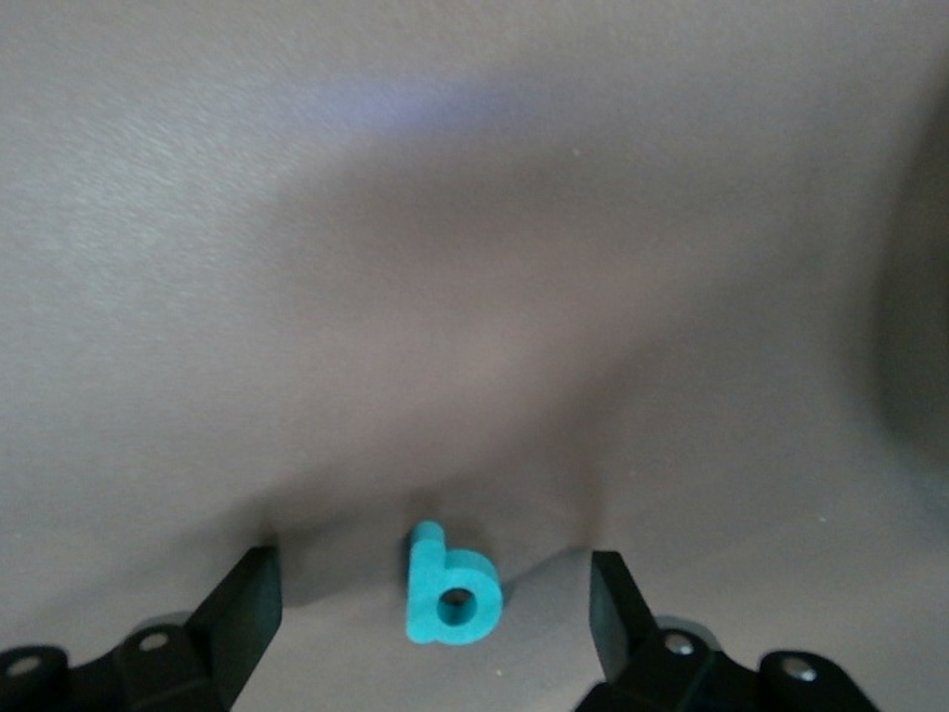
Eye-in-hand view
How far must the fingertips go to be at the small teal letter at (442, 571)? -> 2.2 cm
